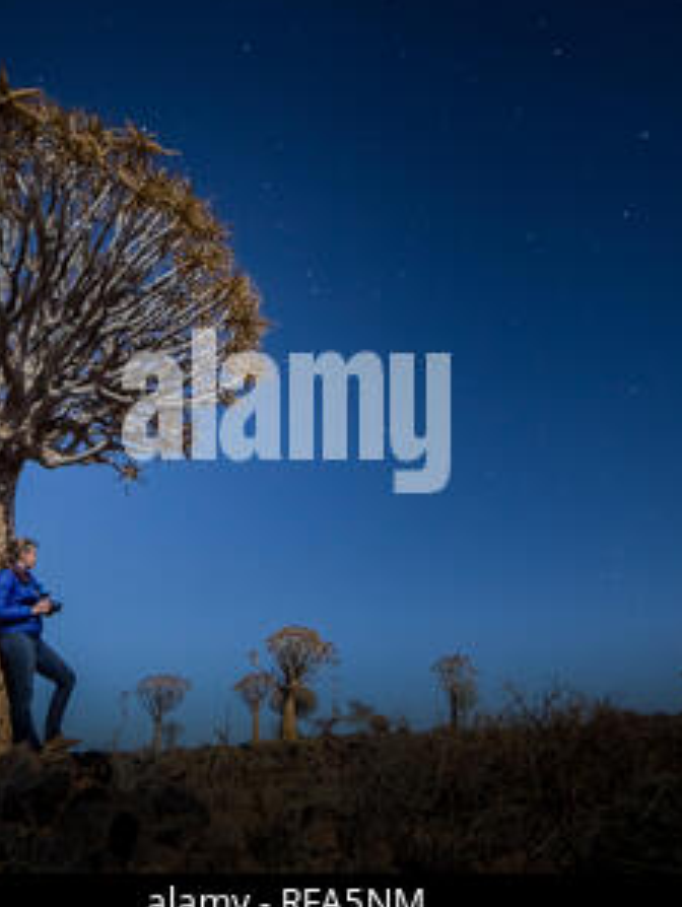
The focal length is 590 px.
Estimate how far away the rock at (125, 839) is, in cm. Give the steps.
Opposite edges: (127, 812), (117, 867)
Physical span: about 33.8 cm
Span in the image = sqrt((127 - 117)^2 + (867 - 812)^2) = 56 px
Depth = focal length * physical span / span in the image = 590 * 33.8 / 56 = 356.1 cm
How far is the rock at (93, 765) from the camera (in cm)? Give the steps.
Opposite edges: (75, 765), (113, 766)
Physical span: about 32.8 cm
Span in the image = sqrt((113 - 75)^2 + (766 - 765)^2) = 38 px
Depth = focal length * physical span / span in the image = 590 * 32.8 / 38 = 509.3 cm
